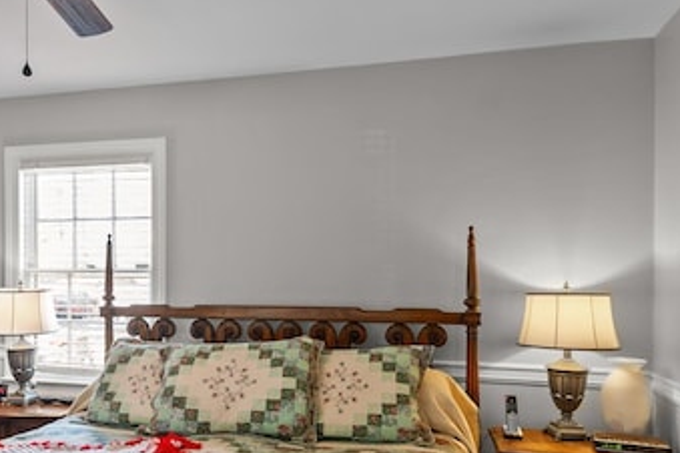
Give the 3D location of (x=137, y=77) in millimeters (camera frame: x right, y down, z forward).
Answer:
(-1157, -845, 3425)

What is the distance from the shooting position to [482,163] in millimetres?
3190

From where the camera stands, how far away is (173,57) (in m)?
3.13

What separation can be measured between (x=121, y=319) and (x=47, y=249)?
0.69 metres

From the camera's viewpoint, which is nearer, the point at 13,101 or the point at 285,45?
the point at 285,45

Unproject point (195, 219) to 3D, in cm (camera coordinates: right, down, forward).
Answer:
(-83, -4, 345)

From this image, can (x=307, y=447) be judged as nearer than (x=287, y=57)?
Yes

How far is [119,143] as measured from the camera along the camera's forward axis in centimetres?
356

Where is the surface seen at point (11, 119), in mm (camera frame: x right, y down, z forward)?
(-2092, -681, 3732)

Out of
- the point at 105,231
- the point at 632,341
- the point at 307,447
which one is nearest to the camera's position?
the point at 307,447

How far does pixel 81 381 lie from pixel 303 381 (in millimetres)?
1715

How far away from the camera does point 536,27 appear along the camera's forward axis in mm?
2917

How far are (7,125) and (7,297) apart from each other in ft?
4.04

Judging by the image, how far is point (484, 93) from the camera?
126 inches

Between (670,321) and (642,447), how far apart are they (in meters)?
0.56

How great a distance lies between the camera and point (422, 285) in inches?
126

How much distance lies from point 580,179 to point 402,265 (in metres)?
0.94

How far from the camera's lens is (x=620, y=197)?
306 cm

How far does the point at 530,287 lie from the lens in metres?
3.09

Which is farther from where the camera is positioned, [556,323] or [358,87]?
[358,87]

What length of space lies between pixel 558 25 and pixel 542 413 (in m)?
1.80

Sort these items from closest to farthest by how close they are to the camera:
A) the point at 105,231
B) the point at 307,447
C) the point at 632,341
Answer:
the point at 307,447
the point at 632,341
the point at 105,231

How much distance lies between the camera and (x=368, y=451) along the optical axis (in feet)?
7.55
